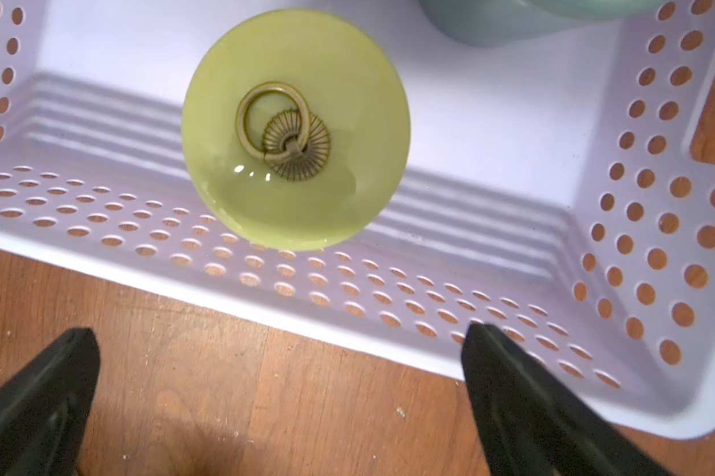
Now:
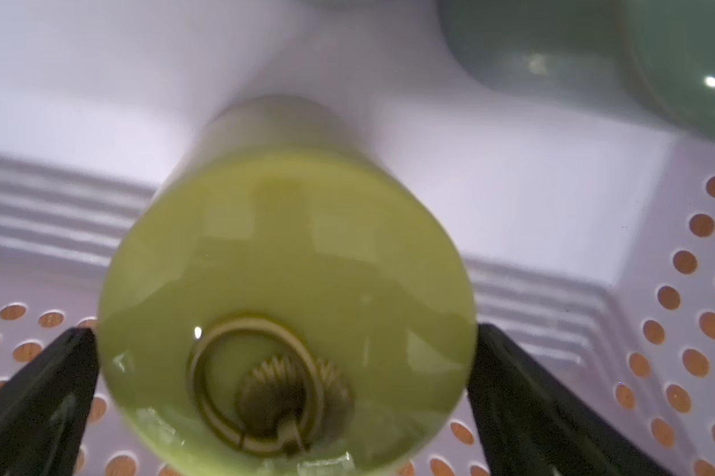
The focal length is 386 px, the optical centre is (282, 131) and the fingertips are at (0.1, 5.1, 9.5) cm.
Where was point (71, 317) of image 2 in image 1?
[140, 199]
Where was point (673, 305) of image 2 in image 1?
[610, 206]
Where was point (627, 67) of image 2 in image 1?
out of view
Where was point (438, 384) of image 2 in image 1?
[383, 145]
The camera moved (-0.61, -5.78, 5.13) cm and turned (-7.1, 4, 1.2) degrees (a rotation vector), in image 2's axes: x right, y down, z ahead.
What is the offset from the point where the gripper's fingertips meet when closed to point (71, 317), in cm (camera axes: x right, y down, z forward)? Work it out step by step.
Same point in image 1: (140, 199)
Lens distortion: small
Without the rotation = (140, 199) rotated by (7.1, -4, -1.2) degrees = (112, 155)
Shift in y = 155 − 317 = -162 px
Pixels from centre = 155 − 131 = 24 px
Depth = (focal length × move down − pixels from centre × move ahead) ÷ shift = (386 × (-5.78) − 24 × 5.13) ÷ (-162) = (-2231.08 − 123.12) ÷ (-162) = -2354.2 ÷ (-162) = 14.5 cm
Right of the camera ≈ -7.9 cm
Down from the camera ≈ 6.5 cm
Offset = (right, down, depth) − fingertips = (-7.9, 6.5, 14.5) − (0.1, 5.1, 9.5) = (-8.0, 1.4, 5.0) cm
If I closed now, would that point be between the fingertips? no
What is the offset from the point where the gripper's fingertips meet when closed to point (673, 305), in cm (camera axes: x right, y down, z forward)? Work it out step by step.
Same point in image 1: (610, 206)
Lens distortion: small
Without the rotation = (610, 206) rotated by (7.1, -4, -1.2) degrees = (563, 148)
Shift in y = 148 − 305 = -157 px
Pixels from centre = 148 − 131 = 17 px
Depth = (focal length × move down − pixels from centre × move ahead) ÷ shift = (386 × (-5.78) − 17 × 5.13) ÷ (-157) = (-2231.08 − 87.21) ÷ (-157) = -2318.29 ÷ (-157) = 14.8 cm
Right of the camera ≈ 15.1 cm
Down from the camera ≈ 6.3 cm
Offset = (right, down, depth) − fingertips = (15.1, 6.3, 14.8) − (0.1, 5.1, 9.5) = (15.0, 1.2, 5.3) cm
If I closed now, would that point be between the fingertips? no
